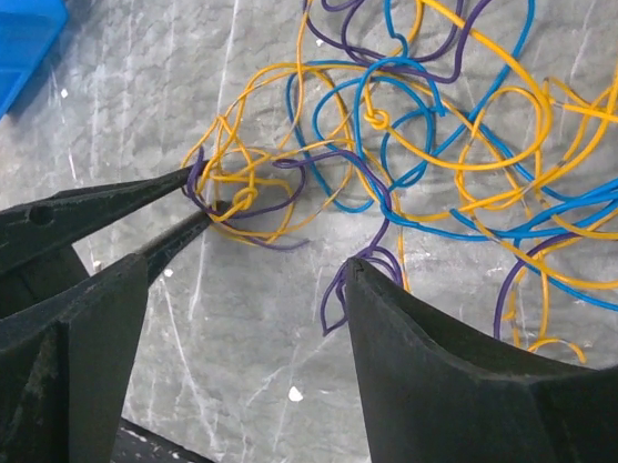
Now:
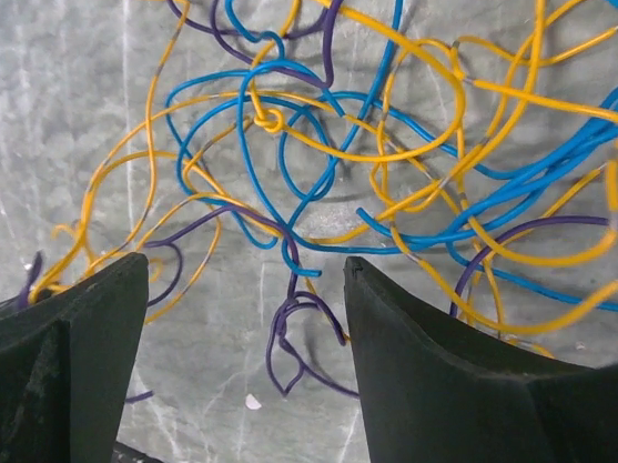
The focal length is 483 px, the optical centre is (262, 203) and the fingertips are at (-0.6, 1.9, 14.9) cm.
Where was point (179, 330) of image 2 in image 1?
[234, 325]
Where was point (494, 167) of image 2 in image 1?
[559, 191]
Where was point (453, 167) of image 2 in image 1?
[531, 181]
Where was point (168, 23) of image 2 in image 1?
[262, 65]
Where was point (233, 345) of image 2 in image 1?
[284, 340]
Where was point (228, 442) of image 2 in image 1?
[266, 433]
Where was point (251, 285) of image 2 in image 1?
[308, 286]
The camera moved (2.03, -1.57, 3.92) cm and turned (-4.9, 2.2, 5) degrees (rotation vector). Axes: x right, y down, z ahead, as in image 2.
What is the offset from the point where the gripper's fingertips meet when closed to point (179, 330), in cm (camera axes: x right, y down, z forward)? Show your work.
In image 1: (234, 325)
Lens distortion: small
Corrected for the turn = (234, 325) rotated by (4.9, -2.2, -5) degrees = (225, 285)
Parallax in x = 225 − 179 = 46 px
Pixels from centre = 225 − 262 = -37 px
Depth = (focal length × move right − pixels from centre × move ahead) / parallax = (483 × 2.03 − (-37) × 3.92) / 46 = (980.49 − (-145.04)) / 46 = 1125.53 / 46 = 24.5 cm
Right of the camera = (x − centre x) × depth / focal length = (179 − 262) × 24.5 / 483 = -4.2 cm
Down from the camera = (y − centre y) × depth / focal length = (330 − 203) × 24.5 / 483 = 6.4 cm
From the fingertips = (right, down, depth) − fingertips = (-4.2, 6.4, 24.5) − (-0.6, 1.9, 14.9) = (-3.6, 4.5, 9.6) cm
Between the fingers? no
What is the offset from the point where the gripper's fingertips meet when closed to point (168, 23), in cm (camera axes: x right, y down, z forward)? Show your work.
In image 1: (262, 65)
Lens distortion: small
Corrected for the turn = (262, 65) rotated by (4.9, -2.2, -5) degrees = (229, 20)
Parallax in x = 229 − 168 = 61 px
Pixels from centre = 229 − 262 = -33 px
Depth = (focal length × move right − pixels from centre × move ahead) / parallax = (483 × 2.03 − (-33) × 3.92) / 61 = (980.49 − (-129.36)) / 61 = 1109.85 / 61 = 18.2 cm
Right of the camera = (x − centre x) × depth / focal length = (168 − 262) × 18.2 / 483 = -3.5 cm
Down from the camera = (y − centre y) × depth / focal length = (23 − 203) × 18.2 / 483 = -6.8 cm
From the fingertips = (right, down, depth) − fingertips = (-3.5, -6.8, 18.2) − (-0.6, 1.9, 14.9) = (-2.9, -8.7, 3.3) cm
Between the fingers? no
